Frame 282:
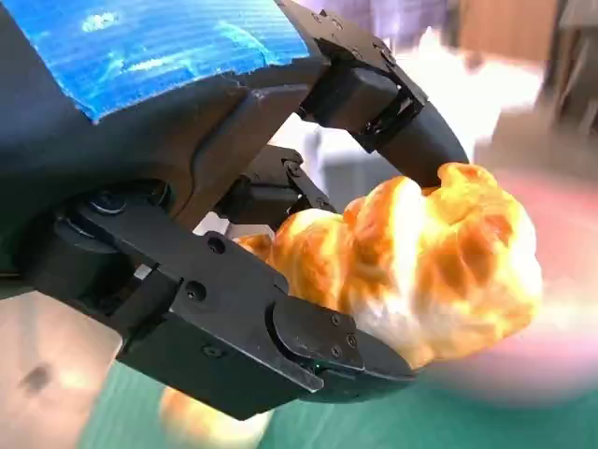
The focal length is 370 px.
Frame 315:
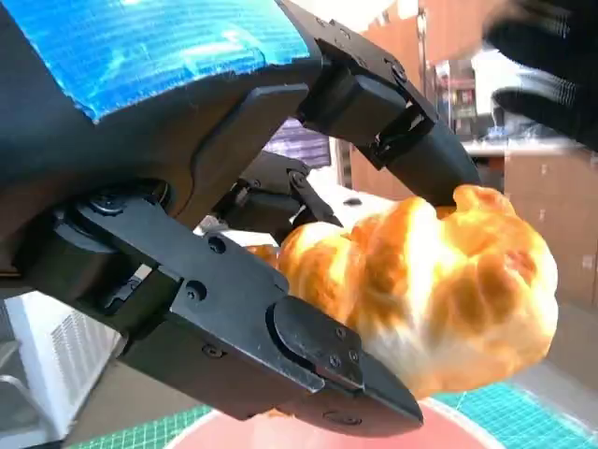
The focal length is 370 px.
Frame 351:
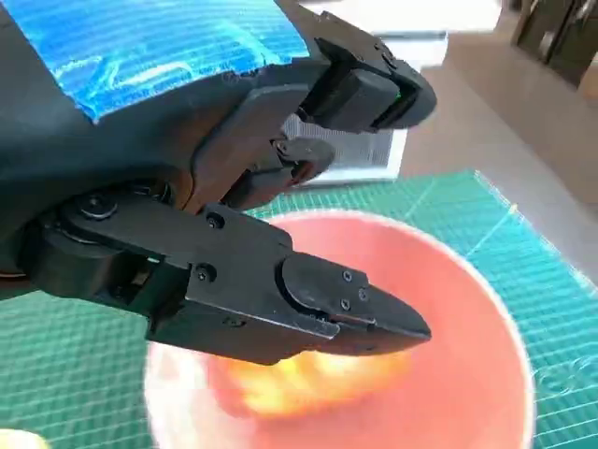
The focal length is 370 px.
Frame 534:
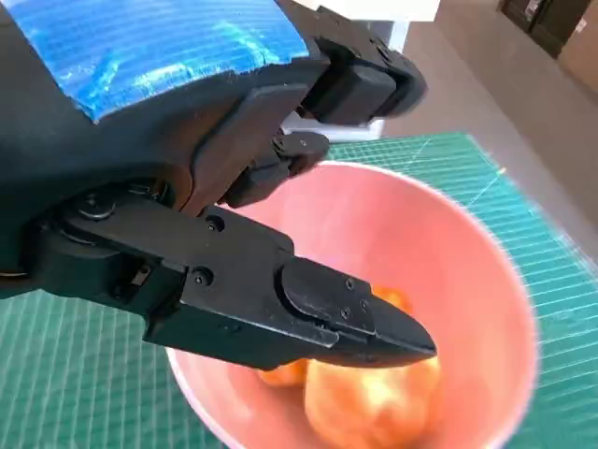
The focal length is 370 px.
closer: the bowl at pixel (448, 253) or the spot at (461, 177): the bowl at pixel (448, 253)
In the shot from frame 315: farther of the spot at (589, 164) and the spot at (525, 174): the spot at (525, 174)
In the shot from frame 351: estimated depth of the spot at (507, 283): 34.2 centimetres
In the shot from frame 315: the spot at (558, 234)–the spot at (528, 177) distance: 37.6 centimetres
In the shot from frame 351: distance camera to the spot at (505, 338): 19.7 centimetres
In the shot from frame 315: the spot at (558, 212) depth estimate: 187.2 centimetres
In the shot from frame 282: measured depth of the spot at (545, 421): 25.6 centimetres
